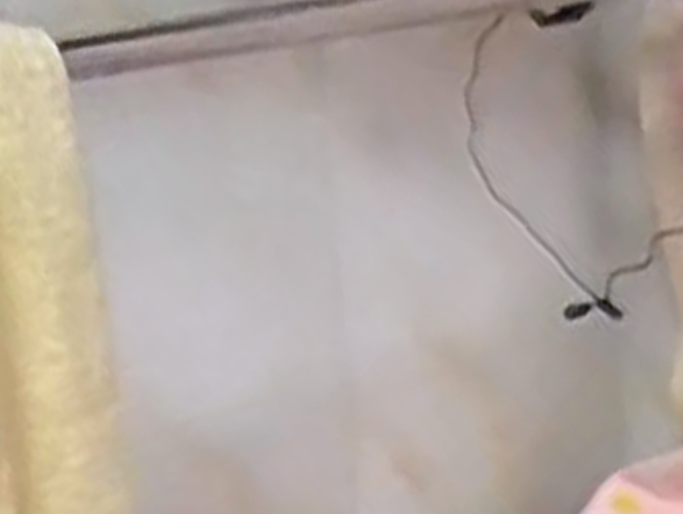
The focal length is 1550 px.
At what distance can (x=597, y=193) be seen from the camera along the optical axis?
787mm

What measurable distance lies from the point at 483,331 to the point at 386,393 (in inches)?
2.46

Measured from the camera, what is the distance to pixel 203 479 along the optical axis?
0.679 meters

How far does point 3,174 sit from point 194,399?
0.854 ft

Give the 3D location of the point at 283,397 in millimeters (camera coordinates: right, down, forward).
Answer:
(-26, 62, 693)

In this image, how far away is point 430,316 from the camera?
0.743 metres

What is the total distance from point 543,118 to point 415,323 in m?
0.114

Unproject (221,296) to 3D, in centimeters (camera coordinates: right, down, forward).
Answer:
(-5.0, 1.6, 64.4)

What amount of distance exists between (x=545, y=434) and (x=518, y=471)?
0.023 m

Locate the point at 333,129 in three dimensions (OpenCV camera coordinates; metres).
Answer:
(-0.004, -0.055, 0.668)

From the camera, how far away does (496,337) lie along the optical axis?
0.773m

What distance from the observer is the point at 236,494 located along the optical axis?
69.4 centimetres

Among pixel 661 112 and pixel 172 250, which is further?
pixel 661 112

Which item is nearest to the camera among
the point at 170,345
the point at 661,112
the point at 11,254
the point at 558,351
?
the point at 11,254

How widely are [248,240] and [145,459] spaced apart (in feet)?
0.334

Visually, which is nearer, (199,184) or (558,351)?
(199,184)

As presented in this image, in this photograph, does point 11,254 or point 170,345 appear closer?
point 11,254

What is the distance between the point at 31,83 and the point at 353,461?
1.171ft

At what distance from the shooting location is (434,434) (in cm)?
76.1

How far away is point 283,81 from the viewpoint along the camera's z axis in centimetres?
63.2

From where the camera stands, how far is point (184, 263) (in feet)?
2.023

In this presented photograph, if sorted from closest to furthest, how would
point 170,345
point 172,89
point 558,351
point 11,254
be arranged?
point 11,254, point 172,89, point 170,345, point 558,351

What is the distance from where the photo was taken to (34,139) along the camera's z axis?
41.9 cm
